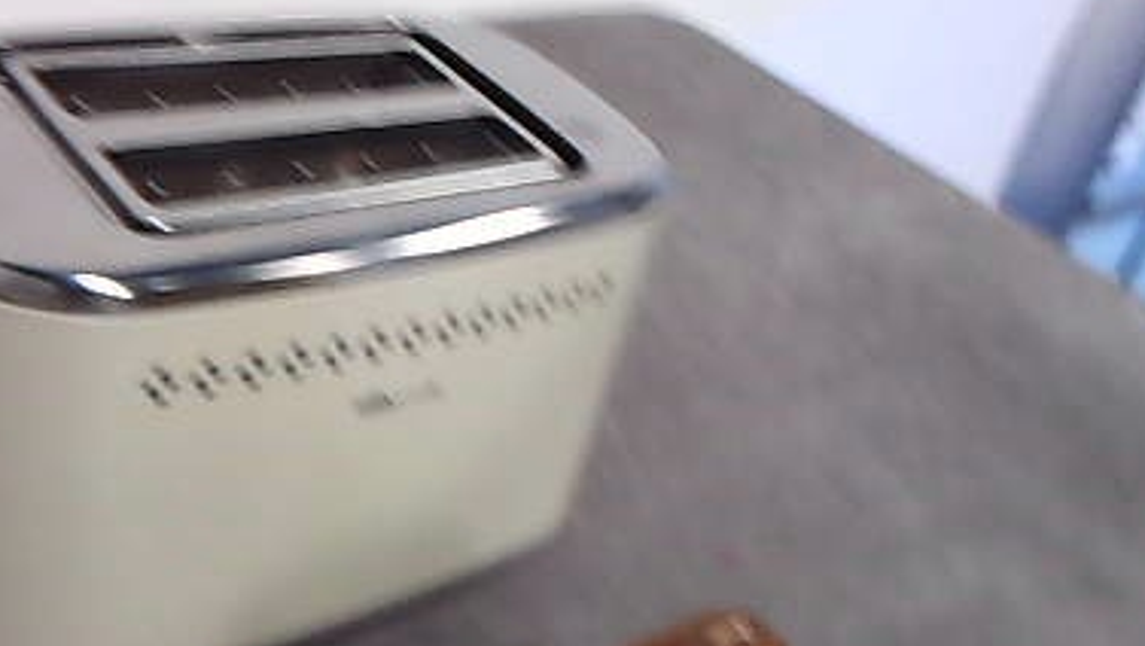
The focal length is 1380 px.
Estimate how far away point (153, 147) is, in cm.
40.3
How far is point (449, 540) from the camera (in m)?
0.502
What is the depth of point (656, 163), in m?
0.467
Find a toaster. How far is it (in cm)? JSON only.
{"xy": [239, 321], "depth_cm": 37.1}
